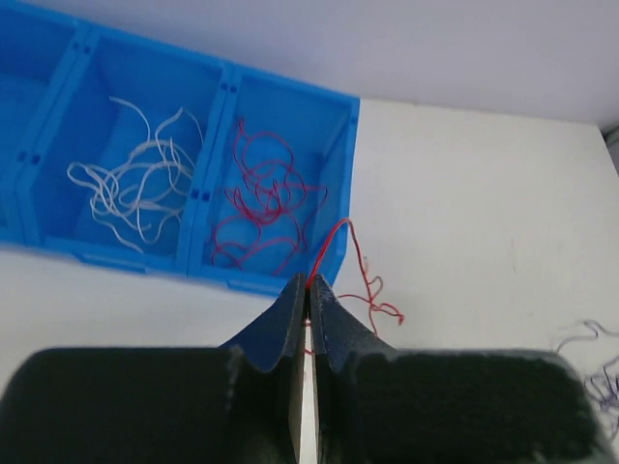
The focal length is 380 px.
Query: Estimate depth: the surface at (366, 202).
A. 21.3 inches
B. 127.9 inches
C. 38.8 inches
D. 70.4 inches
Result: A
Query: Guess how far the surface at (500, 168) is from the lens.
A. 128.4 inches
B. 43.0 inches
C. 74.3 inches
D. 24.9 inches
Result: D
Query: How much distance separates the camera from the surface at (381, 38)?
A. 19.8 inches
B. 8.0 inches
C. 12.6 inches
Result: A
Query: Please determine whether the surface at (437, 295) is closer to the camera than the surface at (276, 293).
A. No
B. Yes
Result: A
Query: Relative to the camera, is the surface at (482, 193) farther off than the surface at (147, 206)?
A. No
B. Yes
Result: B
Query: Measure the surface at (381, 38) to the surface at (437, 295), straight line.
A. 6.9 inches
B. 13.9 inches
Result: B
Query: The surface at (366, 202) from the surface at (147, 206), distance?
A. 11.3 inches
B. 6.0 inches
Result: A
